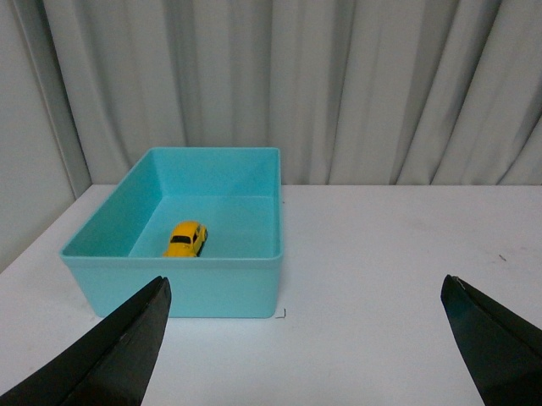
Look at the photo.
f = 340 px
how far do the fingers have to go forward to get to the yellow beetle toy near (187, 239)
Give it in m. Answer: Roughly 0.306 m
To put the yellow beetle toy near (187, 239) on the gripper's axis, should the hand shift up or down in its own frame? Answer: Down
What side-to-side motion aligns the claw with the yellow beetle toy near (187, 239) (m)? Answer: Left: 0.123 m
